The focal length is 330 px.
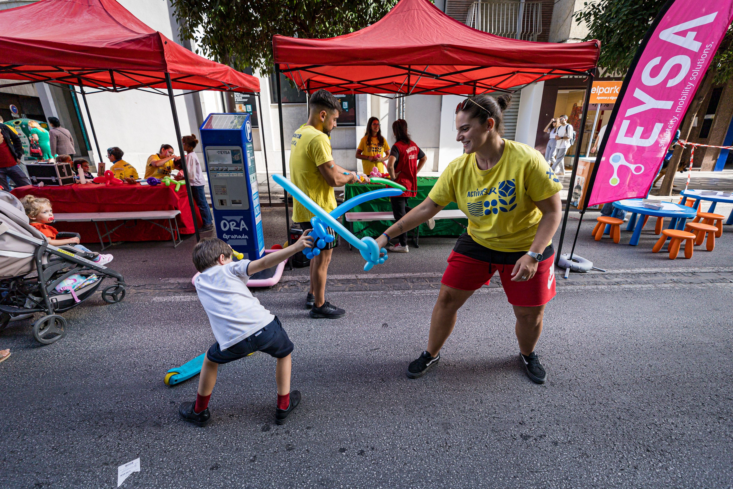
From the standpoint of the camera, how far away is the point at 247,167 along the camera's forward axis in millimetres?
3971

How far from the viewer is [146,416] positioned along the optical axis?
222cm

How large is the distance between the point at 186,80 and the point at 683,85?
297 inches

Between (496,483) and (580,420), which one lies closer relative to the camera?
(496,483)

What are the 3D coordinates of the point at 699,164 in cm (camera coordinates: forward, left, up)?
(1359, -1356, 324)

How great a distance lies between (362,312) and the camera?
11.8ft

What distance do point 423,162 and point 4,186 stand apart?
25.6ft

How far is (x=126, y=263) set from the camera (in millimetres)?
4902

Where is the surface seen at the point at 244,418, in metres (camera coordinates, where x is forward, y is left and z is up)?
(2.21, 0.81, -1.15)

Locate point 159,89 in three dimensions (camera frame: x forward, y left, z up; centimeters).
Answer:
(878, 544, 408)

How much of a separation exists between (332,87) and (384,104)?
6.45 m

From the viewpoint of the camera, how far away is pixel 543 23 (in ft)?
41.4

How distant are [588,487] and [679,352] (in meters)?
1.95

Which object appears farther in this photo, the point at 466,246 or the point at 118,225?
the point at 118,225

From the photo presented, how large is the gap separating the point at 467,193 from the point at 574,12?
43.4ft

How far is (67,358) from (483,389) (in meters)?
3.41

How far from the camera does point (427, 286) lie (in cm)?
424

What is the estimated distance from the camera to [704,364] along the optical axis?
2.76 meters

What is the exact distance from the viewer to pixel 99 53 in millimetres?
3404

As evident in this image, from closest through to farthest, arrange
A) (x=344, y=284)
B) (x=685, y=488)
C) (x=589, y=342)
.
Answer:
(x=685, y=488)
(x=589, y=342)
(x=344, y=284)

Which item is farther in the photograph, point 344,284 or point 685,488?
point 344,284

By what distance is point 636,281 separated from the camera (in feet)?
14.2

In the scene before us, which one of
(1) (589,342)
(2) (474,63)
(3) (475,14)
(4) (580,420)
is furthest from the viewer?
(3) (475,14)
